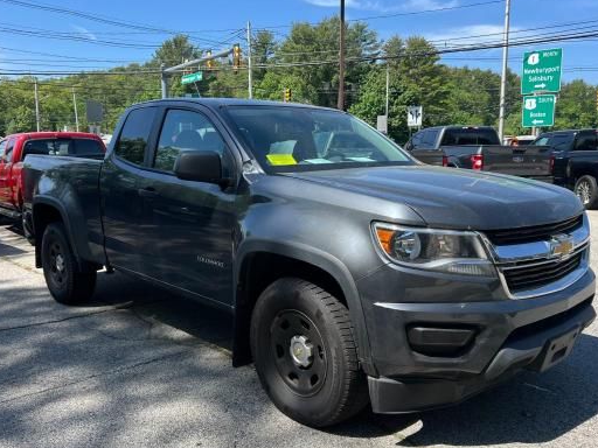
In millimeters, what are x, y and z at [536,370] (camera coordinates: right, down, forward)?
(1217, 750, 3028)

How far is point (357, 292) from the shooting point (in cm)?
284

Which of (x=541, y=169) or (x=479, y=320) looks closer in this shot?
(x=479, y=320)

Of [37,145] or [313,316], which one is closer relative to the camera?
[313,316]

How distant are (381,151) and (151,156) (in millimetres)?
1743

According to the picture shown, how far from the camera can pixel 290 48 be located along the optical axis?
7796 centimetres

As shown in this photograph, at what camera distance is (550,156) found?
13.5 meters

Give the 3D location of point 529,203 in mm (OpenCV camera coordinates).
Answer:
(1179, -104, 3038)

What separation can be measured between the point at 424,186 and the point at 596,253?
6314 mm

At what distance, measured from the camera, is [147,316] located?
556cm

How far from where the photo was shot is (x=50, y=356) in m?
4.56

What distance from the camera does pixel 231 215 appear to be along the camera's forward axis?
3652mm

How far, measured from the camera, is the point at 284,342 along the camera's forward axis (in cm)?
339

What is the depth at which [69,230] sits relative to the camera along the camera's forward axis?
215 inches

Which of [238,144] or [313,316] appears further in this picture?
[238,144]

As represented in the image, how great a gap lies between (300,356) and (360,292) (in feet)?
2.21

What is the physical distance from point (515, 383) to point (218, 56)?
25326mm

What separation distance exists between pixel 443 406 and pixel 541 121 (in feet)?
78.0

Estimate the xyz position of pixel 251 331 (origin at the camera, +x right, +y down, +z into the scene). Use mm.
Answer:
(-280, 640, 3541)

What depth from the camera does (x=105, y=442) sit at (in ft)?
10.5

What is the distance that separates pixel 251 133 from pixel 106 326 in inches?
97.1

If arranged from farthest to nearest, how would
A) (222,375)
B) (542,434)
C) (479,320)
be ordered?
1. (222,375)
2. (542,434)
3. (479,320)

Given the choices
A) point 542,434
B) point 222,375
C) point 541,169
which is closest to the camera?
point 542,434
